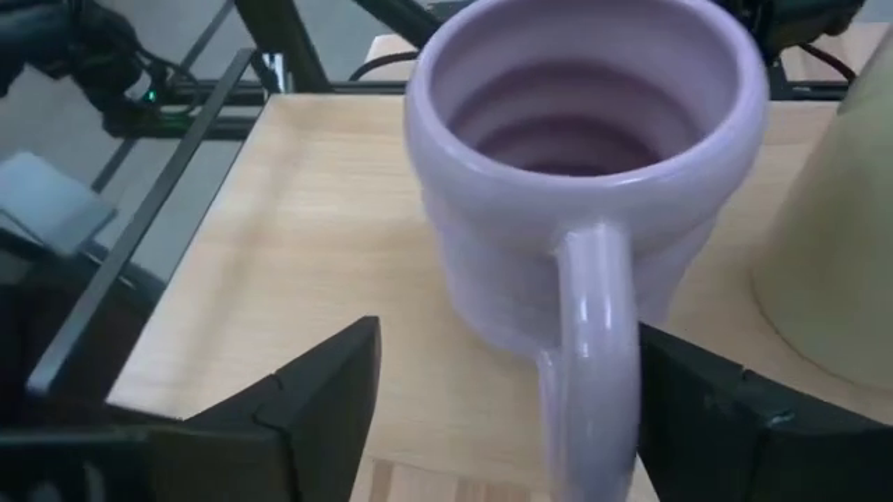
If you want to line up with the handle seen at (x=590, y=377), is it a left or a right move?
right

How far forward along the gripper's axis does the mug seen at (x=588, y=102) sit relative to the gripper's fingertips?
5.8 centimeters

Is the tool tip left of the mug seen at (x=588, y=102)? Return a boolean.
true

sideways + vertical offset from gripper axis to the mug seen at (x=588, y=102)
3.4 centimeters right / 5.0 centimeters up

